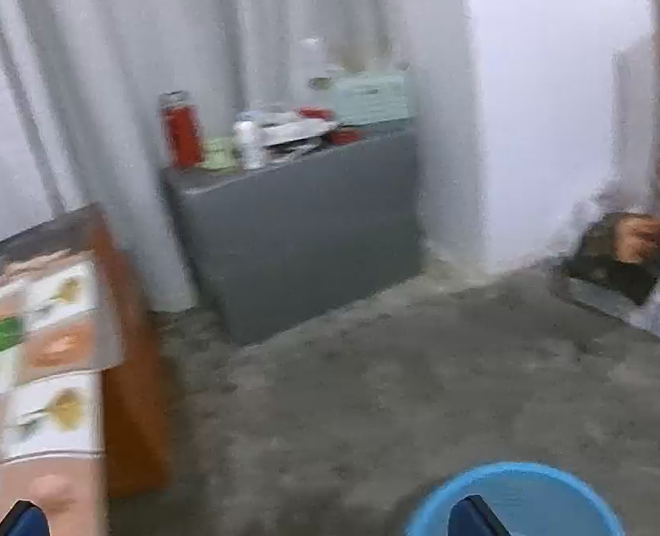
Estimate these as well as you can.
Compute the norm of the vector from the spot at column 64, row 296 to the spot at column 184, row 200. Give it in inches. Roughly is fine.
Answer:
20
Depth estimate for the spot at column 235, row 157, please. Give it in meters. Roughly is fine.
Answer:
1.07
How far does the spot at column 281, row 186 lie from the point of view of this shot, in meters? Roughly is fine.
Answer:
1.01
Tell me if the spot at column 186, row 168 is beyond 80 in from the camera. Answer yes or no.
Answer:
No
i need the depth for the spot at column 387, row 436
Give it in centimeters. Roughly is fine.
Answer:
84
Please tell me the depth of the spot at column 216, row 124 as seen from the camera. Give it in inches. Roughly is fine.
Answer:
50
